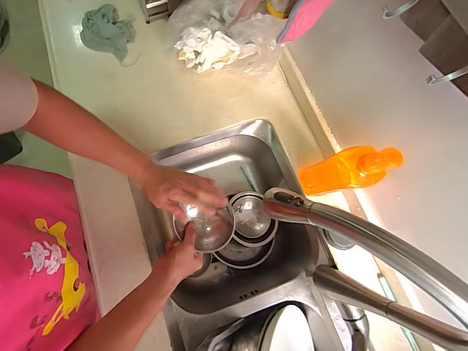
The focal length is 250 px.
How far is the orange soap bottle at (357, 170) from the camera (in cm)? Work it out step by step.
Opposite edges: (298, 177), (403, 160)
Actual size ≈ 21.1 cm
Size in pixels = sqrt((403 - 298)^2 + (177 - 160)^2) = 106 px
Distance from the camera = focal length * actual size / size in pixels = 250 * 21.1 / 106 = 49.8 cm
